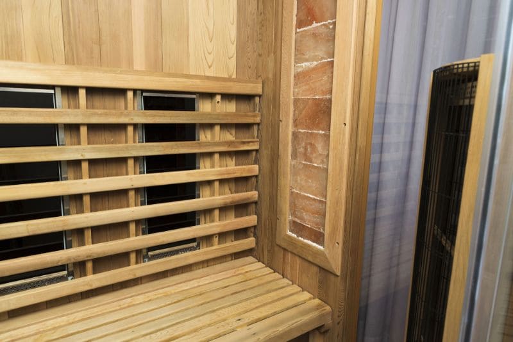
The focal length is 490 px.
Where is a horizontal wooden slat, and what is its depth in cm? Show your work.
Position in the image: (285, 323)
Endpoints: (214, 340), (331, 310)
Apparent span = √((331 − 214)² + (340 − 310)²) = 121 px
Actual span ≈ 25.0 cm
Depth = focal length × actual span ÷ apparent span = 490 × 25.0 ÷ 121 = 101.2 cm
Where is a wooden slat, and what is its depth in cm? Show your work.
Position in the image: (168, 308)
Endpoints: (43, 337), (288, 281)
Apparent span = √((288 − 43)² + (337 − 281)²) = 251 px
Actual span ≈ 52.9 cm
Depth = focal length × actual span ÷ apparent span = 490 × 52.9 ÷ 251 = 103.3 cm
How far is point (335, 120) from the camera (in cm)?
102.1
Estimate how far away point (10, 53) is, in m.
0.938
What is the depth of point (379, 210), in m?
1.114
